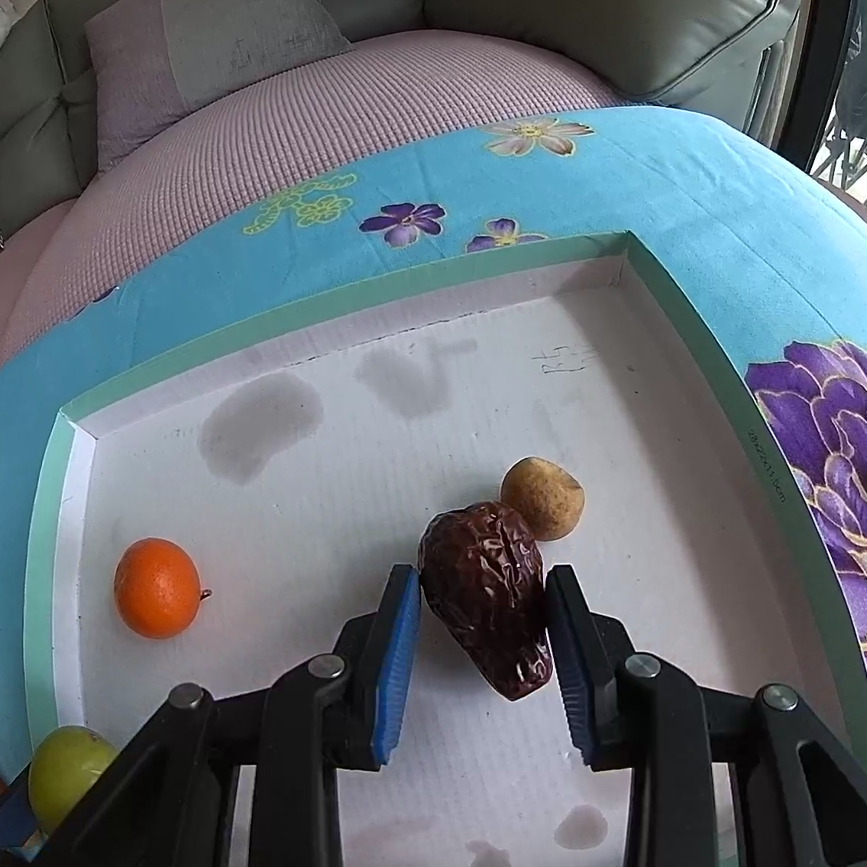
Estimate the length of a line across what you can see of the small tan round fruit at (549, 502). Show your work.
Actual size: about 2.6 cm
Edges: (514, 464), (573, 528)
Size in the image = sqrt((573 - 514)^2 + (528 - 464)^2) = 87 px
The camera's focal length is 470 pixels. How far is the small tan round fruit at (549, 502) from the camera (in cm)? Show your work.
Distance = focal length * actual size / size in the image = 470 * 2.6 / 87 = 14.0 cm
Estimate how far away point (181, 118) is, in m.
0.42
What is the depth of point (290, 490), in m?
0.17
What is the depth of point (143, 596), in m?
0.12
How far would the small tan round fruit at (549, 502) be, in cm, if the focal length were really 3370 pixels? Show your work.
Distance = focal length * actual size / size in the image = 3370 * 2.6 / 87 = 100.7 cm
